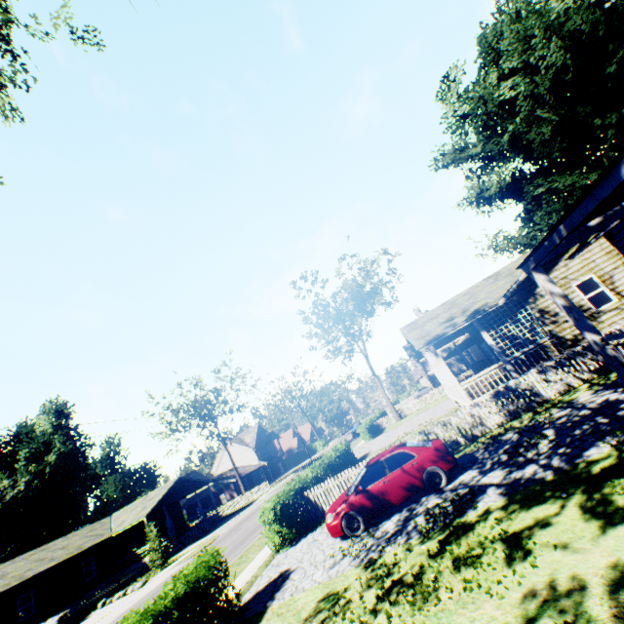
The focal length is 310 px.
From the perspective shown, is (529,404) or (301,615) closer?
(301,615)

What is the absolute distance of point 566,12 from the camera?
28.1 meters

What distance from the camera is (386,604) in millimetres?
5930

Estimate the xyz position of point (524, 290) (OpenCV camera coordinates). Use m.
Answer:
(10.56, -1.09, 15.54)

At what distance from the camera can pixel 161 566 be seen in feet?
85.0

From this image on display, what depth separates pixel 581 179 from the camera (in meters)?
36.1

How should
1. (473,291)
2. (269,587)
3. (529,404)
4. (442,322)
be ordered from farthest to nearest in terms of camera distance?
1. (473,291)
2. (442,322)
3. (529,404)
4. (269,587)

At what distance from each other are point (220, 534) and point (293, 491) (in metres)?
17.6

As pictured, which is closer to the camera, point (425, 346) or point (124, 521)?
point (425, 346)

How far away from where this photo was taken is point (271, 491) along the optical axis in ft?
127

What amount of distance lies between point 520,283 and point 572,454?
407 inches

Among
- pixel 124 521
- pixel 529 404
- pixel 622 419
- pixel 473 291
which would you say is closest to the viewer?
pixel 622 419

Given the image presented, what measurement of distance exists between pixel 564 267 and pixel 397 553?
15.1m

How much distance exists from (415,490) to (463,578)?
488cm

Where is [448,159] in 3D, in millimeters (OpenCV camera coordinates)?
(20952, -23337, 47719)

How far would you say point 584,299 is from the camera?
14.7 metres

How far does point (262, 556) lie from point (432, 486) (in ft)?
27.1

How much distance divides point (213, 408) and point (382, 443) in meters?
27.7

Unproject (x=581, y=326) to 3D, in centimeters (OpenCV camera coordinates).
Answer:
(643, 34, 745)

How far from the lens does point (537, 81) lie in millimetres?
33156

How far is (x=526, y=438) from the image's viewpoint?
10.3m

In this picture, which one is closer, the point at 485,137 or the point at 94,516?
the point at 485,137

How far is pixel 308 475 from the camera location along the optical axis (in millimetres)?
17156
